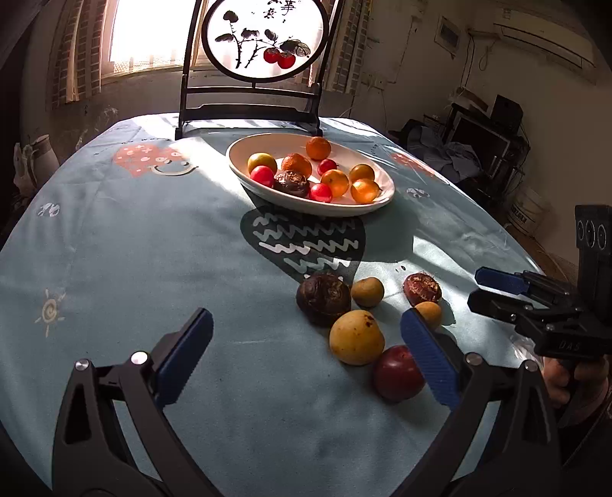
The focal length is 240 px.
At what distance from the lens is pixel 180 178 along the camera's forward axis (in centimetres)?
29.1

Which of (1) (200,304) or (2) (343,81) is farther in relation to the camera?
(2) (343,81)

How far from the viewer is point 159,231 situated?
0.208 meters

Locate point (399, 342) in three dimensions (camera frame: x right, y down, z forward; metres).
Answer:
(0.077, 0.082, 0.171)

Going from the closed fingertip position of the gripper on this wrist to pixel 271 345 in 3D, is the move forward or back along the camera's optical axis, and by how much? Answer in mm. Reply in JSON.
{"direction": "forward", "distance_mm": 24}

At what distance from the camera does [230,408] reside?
4.40 inches

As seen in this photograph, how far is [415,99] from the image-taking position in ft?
4.086

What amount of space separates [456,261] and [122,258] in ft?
1.273

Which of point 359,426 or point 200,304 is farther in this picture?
point 200,304

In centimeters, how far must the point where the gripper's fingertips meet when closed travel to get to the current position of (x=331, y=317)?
4.4

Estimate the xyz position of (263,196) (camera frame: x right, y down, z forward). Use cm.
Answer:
(-4.7, -5.2, 25.8)

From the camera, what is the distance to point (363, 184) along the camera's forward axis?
11.78 inches

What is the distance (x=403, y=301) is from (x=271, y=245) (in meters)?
0.141

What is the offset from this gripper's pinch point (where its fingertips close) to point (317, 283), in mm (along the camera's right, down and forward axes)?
(9, -5, 44)

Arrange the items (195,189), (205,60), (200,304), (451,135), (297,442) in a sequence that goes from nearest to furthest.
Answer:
(297,442) → (200,304) → (195,189) → (205,60) → (451,135)

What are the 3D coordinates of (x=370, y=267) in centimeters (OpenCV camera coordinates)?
(6.7, 2.5, 23.7)

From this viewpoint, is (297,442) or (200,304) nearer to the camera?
(297,442)

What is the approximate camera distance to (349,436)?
110 mm

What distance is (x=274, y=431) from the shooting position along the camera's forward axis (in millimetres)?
106

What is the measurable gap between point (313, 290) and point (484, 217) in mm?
481

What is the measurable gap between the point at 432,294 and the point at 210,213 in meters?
0.244

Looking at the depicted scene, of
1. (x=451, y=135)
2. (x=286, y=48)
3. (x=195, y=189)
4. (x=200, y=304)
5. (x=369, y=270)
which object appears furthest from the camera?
(x=451, y=135)

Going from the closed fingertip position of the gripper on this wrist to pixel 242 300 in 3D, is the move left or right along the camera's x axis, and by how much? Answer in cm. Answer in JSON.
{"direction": "left", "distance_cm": 4.9}

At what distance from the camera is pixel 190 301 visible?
0.163m

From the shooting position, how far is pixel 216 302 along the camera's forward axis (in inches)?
6.66

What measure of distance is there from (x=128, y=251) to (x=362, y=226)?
264 millimetres

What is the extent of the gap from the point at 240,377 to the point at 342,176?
0.848 feet
